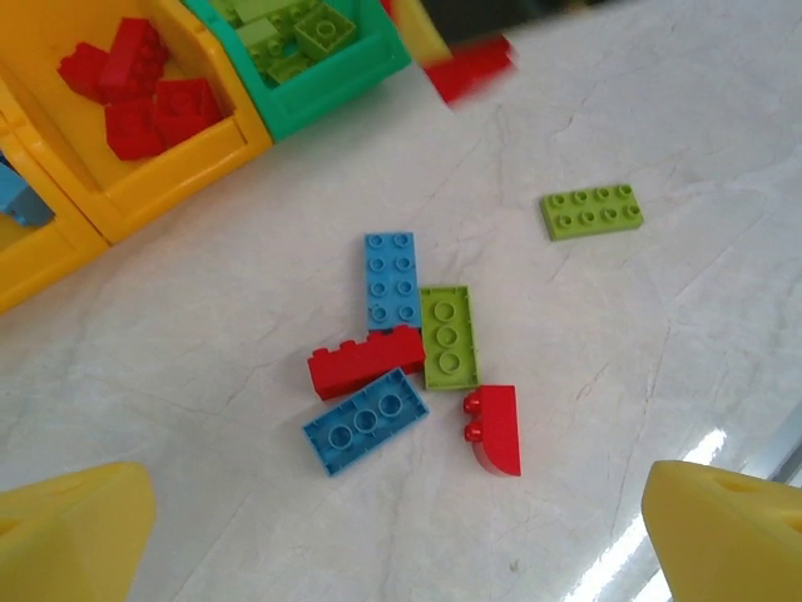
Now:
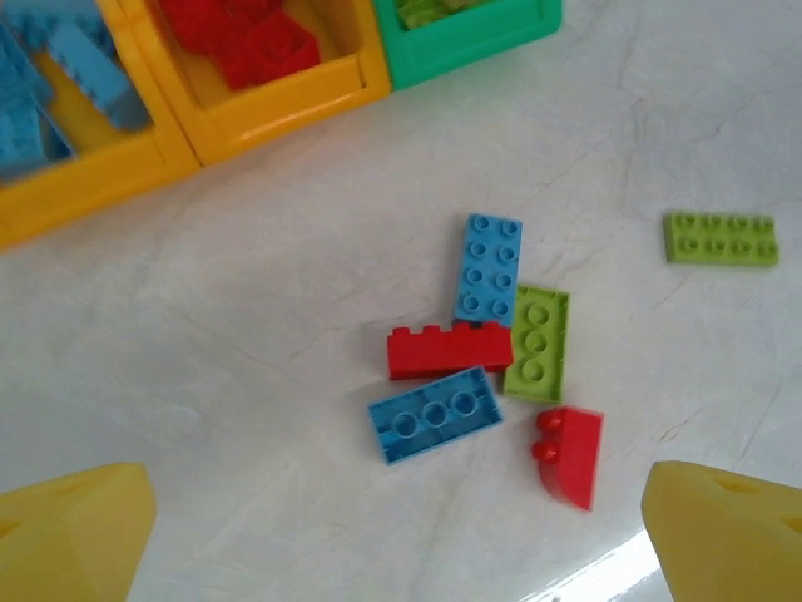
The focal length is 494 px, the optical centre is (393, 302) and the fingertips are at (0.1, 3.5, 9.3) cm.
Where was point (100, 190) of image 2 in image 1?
[12, 284]
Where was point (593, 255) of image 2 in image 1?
[485, 248]
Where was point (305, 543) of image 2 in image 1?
[271, 572]
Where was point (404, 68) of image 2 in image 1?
[278, 120]
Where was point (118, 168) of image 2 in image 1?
[26, 261]
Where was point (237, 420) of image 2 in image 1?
[186, 472]
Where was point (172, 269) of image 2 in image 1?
[99, 344]
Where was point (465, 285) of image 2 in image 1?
[371, 298]
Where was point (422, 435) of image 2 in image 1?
[357, 443]
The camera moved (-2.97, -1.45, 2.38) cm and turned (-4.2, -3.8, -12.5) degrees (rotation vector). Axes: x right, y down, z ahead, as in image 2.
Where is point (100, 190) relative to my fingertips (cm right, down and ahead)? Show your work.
Same point in image 1: (12, 284)
Lens distortion: small
With the camera's turn undone = (12, 284) rotated by (4.2, 3.8, 12.5) degrees = (74, 174)
Shift in x = 74 - 100 = -26 px
Pixels from centre = 74 - 393 = -319 px
Depth = (focal length × move right - pixels from centre × move ahead) / shift = (494 × (-2.97) - (-319) × 2.38) / (-26) = (-1467.18 - (-759.22)) / (-26) = -707.96 / (-26) = 27.2 cm
Right of the camera ≈ -16.3 cm
Down from the camera ≈ -6.3 cm
Offset = (right, down, depth) - fingertips = (-16.3, -6.3, 27.2) - (0.1, 3.5, 9.3) = (-16.4, -9.8, 17.9) cm
Would closing now pinch that exact spot? no
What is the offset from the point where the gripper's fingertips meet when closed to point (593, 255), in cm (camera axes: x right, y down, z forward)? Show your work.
Same point in image 1: (485, 248)
Lens distortion: small
With the camera's turn undone = (485, 248) rotated by (4.2, 3.8, 12.5) degrees = (534, 236)
Shift in x = 534 - 593 = -59 px
Pixels from centre = 534 - 393 = 141 px
Depth = (focal length × move right - pixels from centre × move ahead) / shift = (494 × (-2.97) - 141 × 2.38) / (-59) = (-1467.18 - 335.58) / (-59) = -1802.76 / (-59) = 30.6 cm
Right of the camera = (x - centre x) × depth / focal length = (593 - 393) × 30.6 / 494 = 12.4 cm
Down from the camera = (y - centre y) × depth / focal length = (255 - 302) × 30.6 / 494 = -2.9 cm
Offset = (right, down, depth) - fingertips = (12.4, -2.9, 30.6) - (0.1, 3.5, 9.3) = (12.3, -6.4, 21.3) cm
Would closing now pinch that exact spot? no
